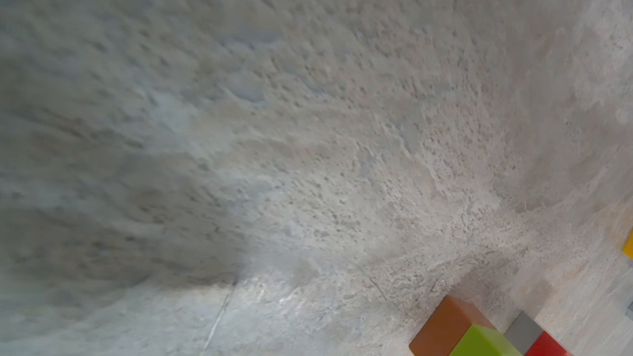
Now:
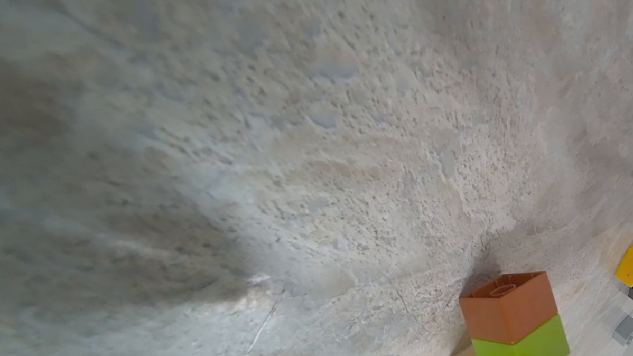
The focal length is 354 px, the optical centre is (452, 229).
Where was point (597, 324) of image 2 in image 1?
[608, 302]
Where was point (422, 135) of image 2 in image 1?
[375, 107]
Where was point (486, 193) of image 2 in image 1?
[462, 169]
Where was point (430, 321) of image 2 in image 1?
[414, 308]
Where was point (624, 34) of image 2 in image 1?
out of view
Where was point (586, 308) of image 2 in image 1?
[593, 286]
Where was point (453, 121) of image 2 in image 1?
[411, 89]
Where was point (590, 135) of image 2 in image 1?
[580, 101]
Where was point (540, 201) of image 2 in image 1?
[527, 176]
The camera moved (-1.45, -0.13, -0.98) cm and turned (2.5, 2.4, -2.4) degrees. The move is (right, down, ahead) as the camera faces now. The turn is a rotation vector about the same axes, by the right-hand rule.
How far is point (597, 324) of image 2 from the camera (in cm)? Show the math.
In image 1: (608, 302)
Lens distortion: small, but non-square pixels can throw off triangulation
Depth ≈ 40.7 cm
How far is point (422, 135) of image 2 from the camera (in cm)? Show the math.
In image 1: (375, 107)
Lens distortion: small, but non-square pixels can throw off triangulation
Depth ≈ 10.4 cm
